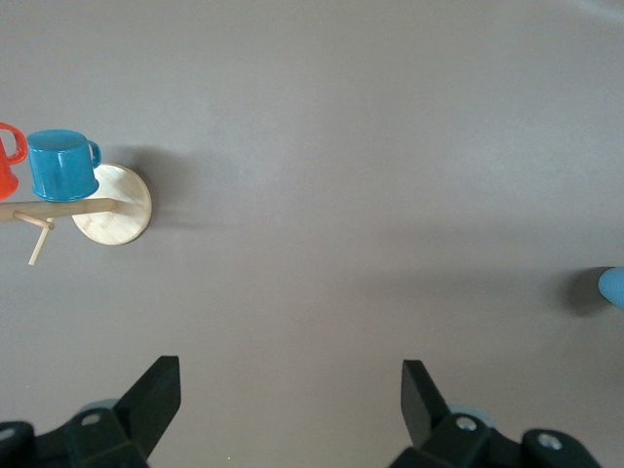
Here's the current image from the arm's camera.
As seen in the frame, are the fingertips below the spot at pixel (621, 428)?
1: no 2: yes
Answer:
1
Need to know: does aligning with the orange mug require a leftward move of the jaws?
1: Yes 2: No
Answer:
1
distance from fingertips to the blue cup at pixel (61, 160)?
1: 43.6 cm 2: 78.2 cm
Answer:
1
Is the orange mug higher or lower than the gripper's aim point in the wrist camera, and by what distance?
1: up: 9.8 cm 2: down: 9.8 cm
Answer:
1
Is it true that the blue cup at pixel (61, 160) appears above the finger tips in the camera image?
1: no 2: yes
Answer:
2
